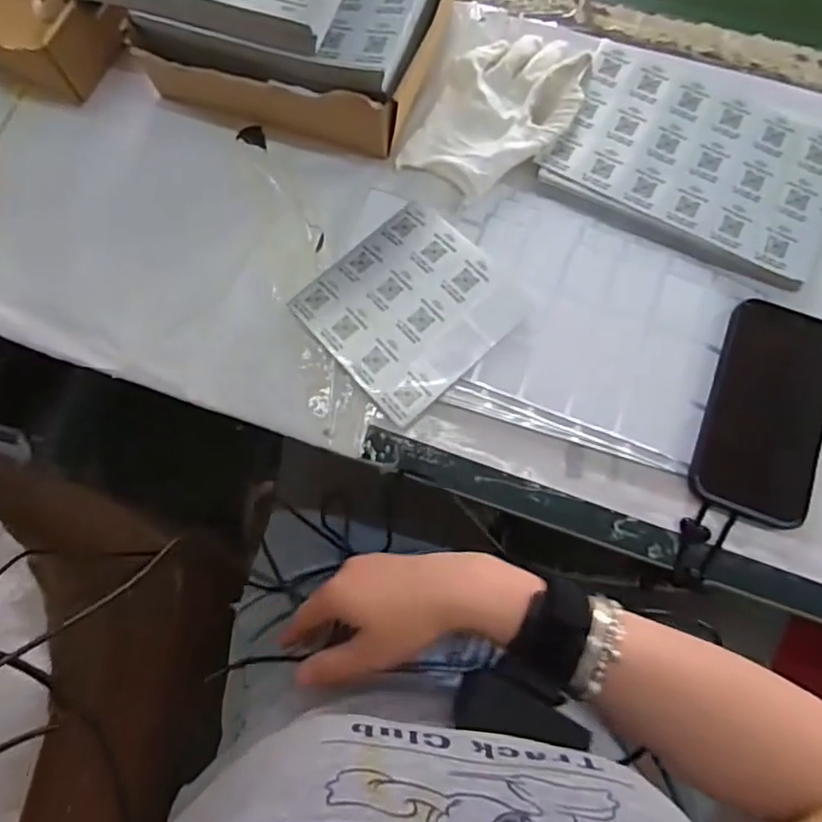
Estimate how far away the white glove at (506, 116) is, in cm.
50.0
